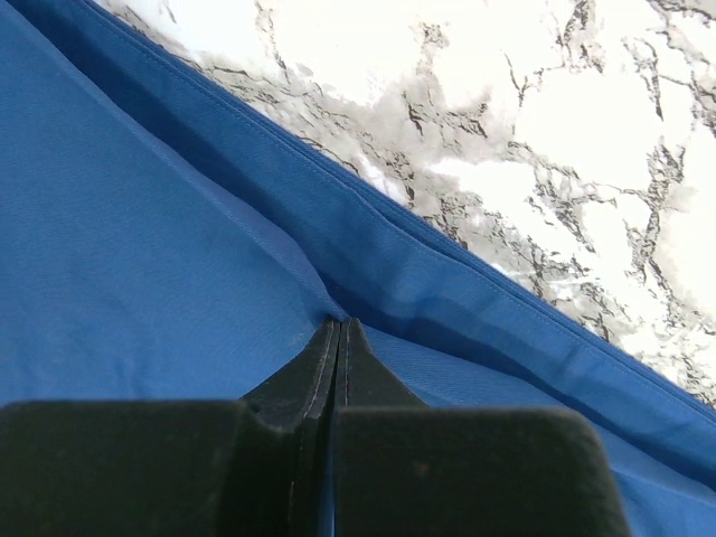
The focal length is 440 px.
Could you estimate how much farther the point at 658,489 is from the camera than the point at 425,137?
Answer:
About 3.6 centimeters.
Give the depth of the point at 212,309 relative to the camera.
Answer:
About 18.9 centimeters.
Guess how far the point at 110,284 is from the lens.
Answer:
About 18.9 centimeters.
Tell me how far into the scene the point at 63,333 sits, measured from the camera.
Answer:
About 19.7 centimeters.
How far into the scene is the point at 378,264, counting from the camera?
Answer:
About 18.2 centimeters.
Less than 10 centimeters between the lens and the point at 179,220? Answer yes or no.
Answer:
No.
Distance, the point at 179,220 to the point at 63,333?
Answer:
About 8.2 centimeters.
